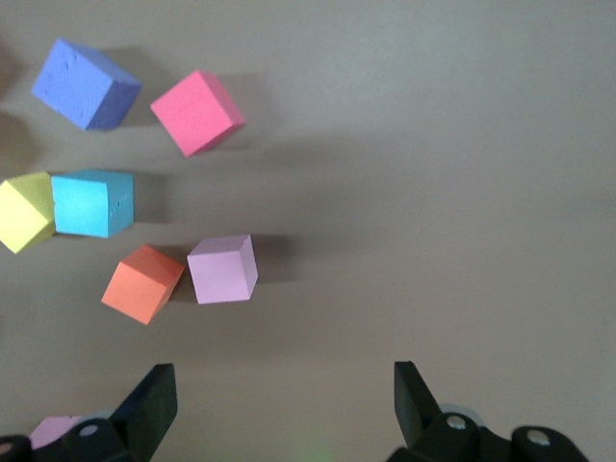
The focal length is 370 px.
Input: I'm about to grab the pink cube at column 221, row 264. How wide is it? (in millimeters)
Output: 73 millimeters
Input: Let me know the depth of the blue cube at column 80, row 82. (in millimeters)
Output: 350 millimeters
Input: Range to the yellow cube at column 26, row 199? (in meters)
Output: 0.394 meters
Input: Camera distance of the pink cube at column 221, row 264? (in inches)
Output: 15.9 inches
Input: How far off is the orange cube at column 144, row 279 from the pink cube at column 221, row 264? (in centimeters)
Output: 9.1 centimeters
